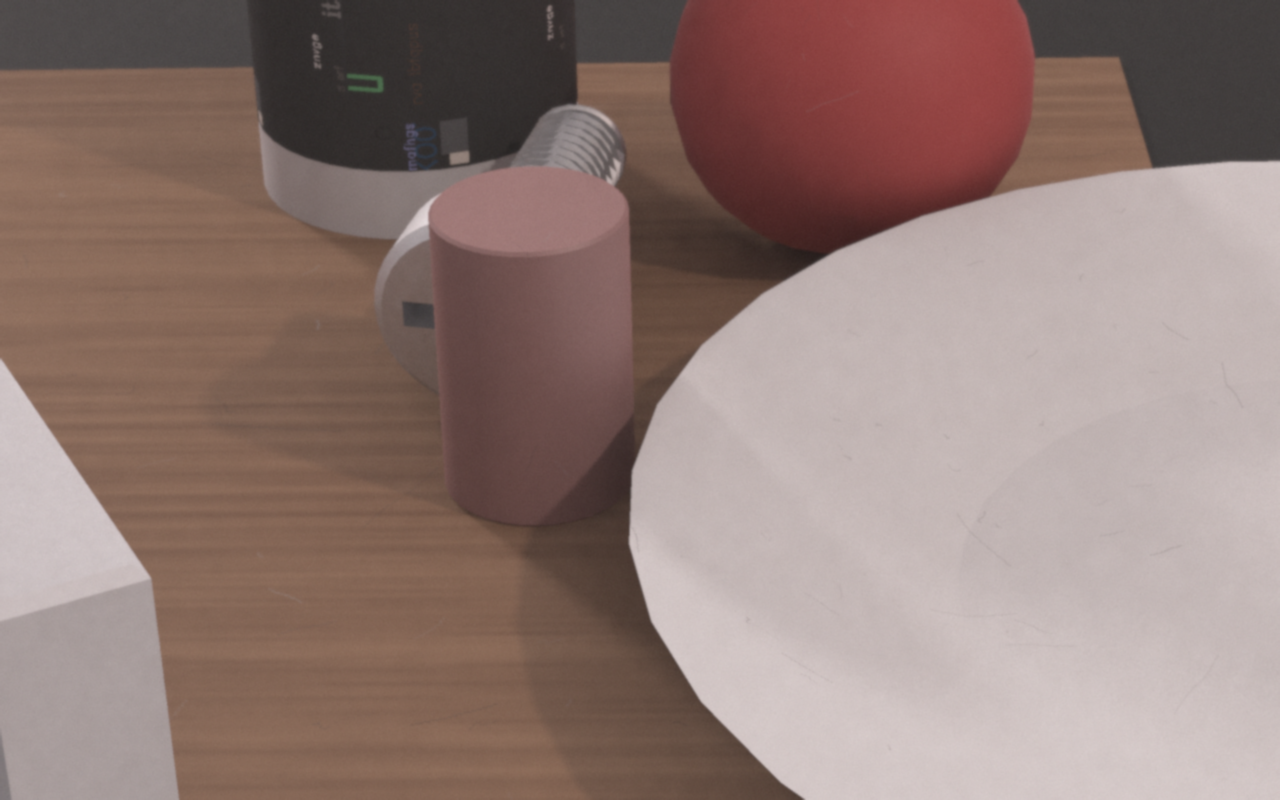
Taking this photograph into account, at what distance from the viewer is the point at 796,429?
489mm

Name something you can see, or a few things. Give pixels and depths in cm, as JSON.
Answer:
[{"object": "cylinder", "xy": [534, 344], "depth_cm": 47.5}]

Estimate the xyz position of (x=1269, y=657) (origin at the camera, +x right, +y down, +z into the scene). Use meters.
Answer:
(0.096, 0.039, 0.449)

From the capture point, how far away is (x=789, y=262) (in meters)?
0.575

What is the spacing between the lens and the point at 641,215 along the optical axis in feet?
1.950

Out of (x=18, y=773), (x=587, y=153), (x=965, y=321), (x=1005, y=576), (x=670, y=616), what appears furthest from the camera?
(x=587, y=153)

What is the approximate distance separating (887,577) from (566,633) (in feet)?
0.169

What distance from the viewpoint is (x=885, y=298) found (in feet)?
1.715

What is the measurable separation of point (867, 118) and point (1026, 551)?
0.100 m

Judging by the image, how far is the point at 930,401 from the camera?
1.662 ft

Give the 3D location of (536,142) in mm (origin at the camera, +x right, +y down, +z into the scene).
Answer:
(-20, -49, 560)

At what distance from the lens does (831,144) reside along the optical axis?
53.9cm

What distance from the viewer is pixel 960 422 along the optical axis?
504 mm

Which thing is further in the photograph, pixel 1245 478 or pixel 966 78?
pixel 966 78

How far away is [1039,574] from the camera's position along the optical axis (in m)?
0.470

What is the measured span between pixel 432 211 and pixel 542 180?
0.068 feet

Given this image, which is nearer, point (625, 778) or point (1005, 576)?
point (625, 778)

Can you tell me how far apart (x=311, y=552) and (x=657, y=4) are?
247 mm
